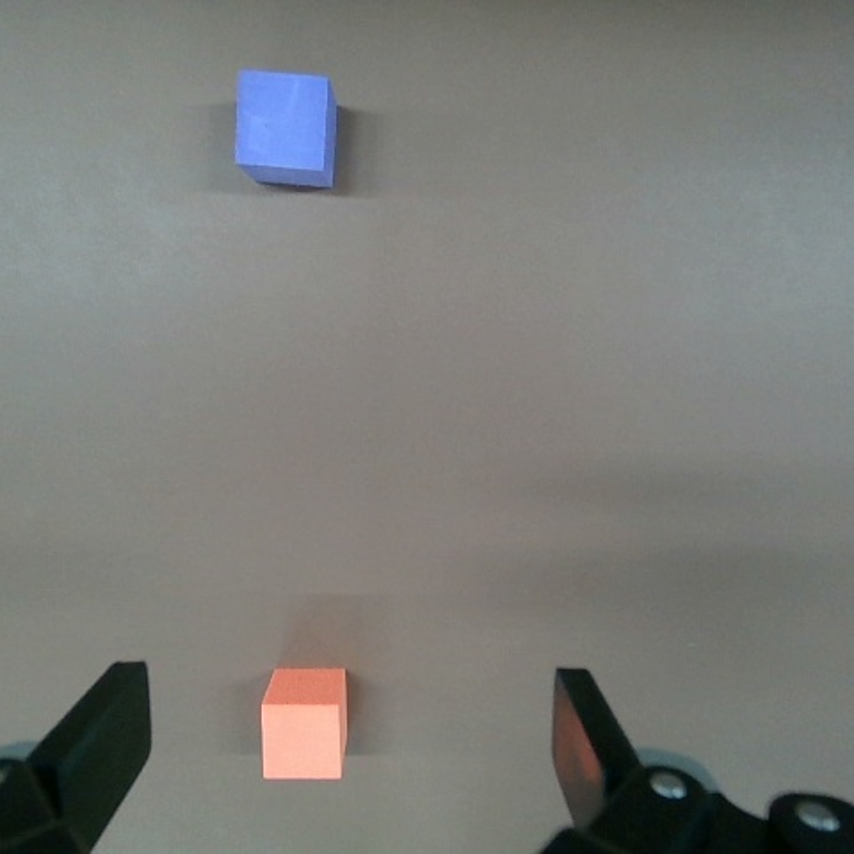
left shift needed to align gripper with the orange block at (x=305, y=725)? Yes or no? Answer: yes
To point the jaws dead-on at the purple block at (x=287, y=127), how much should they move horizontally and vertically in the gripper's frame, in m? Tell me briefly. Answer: The gripper should go 0.064 m left and 0.227 m up.
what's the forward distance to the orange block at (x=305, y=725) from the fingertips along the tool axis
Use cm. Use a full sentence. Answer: Depth-wise, along the approach, the orange block at (x=305, y=725) lies in front of the fingers by 34.3 cm.
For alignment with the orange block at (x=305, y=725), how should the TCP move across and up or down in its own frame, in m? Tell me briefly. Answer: Go 0.061 m left and 0.209 m down.
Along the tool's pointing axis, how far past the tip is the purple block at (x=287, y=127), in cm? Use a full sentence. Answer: The forward offset of the purple block at (x=287, y=127) from the gripper's fingertips along the tool axis is 32.5 cm.
